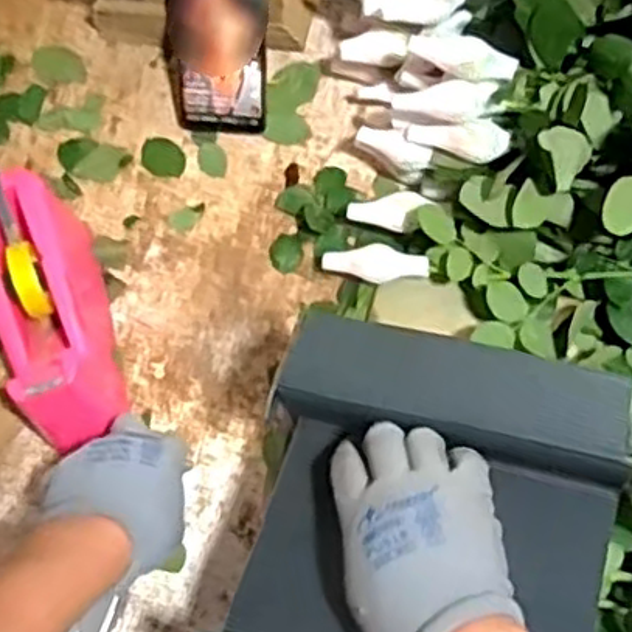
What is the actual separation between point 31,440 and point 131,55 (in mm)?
370

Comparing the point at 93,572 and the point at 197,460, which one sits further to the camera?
the point at 197,460

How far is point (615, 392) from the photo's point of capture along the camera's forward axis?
563 millimetres

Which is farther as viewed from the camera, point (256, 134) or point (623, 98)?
point (256, 134)

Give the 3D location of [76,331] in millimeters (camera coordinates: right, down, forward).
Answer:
(-176, 11, 694)

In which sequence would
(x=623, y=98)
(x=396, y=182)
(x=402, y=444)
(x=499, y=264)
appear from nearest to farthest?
(x=402, y=444), (x=623, y=98), (x=499, y=264), (x=396, y=182)

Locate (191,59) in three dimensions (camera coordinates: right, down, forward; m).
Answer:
(-0.106, -0.222, 0.792)

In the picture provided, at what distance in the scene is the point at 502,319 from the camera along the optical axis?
0.68 metres

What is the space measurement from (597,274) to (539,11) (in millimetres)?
205

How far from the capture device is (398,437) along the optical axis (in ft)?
1.73

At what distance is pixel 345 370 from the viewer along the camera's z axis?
56.6 cm

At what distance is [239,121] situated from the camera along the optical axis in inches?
32.00

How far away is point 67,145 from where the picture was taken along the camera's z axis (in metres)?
0.83

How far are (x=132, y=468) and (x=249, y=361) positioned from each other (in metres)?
0.17

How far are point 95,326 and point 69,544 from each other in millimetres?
233

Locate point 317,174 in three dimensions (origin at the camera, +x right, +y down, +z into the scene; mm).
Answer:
(2, -125, 802)

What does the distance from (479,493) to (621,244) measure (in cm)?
28.4

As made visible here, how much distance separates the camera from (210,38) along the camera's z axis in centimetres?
78.2

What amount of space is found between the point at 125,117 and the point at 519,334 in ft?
1.35

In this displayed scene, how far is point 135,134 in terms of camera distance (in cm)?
83.1

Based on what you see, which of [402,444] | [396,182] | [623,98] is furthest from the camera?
[396,182]

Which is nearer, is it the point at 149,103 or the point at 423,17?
the point at 423,17

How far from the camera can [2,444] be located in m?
0.71
